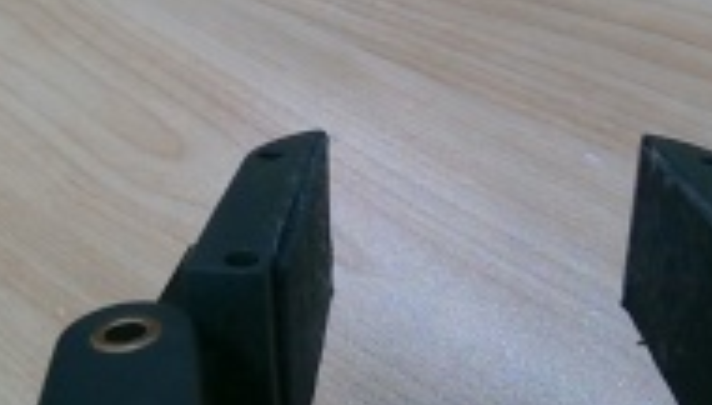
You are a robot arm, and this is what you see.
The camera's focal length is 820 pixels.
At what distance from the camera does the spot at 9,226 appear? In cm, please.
17.1
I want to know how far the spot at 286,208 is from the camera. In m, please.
0.088
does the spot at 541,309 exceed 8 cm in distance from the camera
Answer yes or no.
yes
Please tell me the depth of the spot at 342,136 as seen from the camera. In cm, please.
17.8
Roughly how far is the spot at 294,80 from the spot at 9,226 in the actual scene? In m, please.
0.068
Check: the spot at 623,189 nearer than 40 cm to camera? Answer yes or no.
yes
